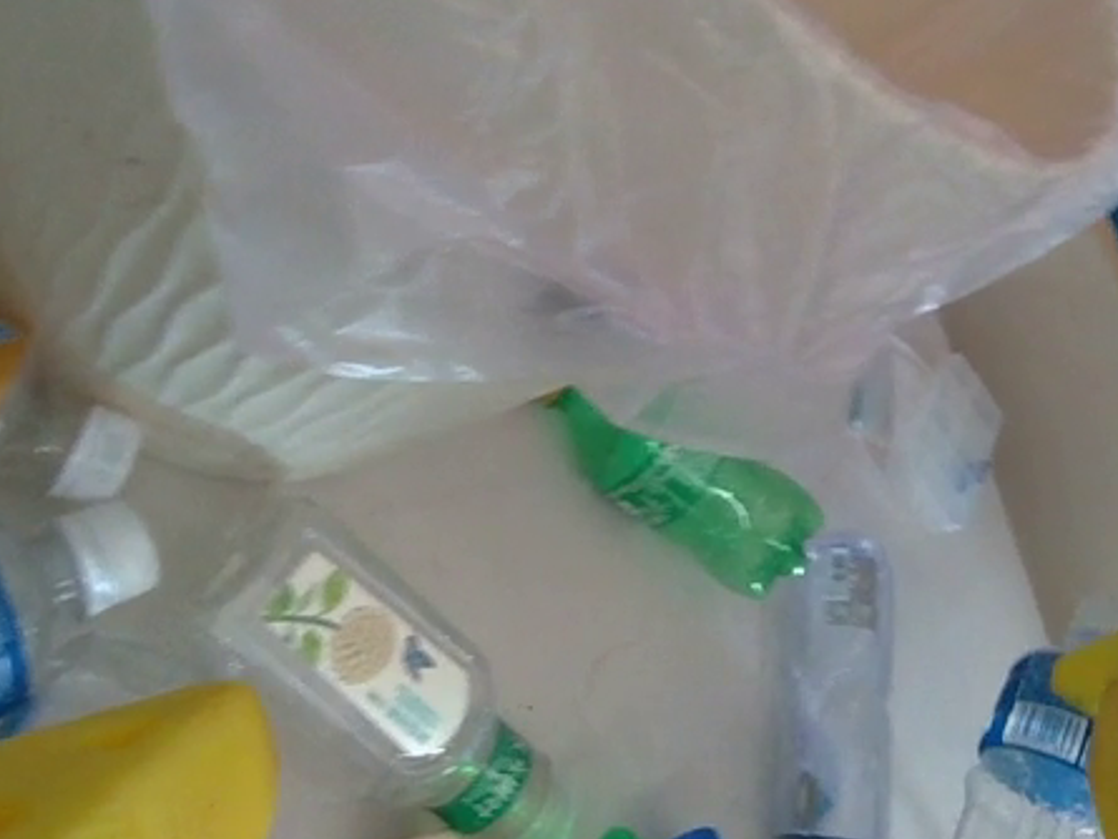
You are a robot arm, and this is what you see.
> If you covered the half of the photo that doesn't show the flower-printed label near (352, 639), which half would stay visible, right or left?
left
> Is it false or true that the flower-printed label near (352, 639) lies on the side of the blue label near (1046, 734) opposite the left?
false
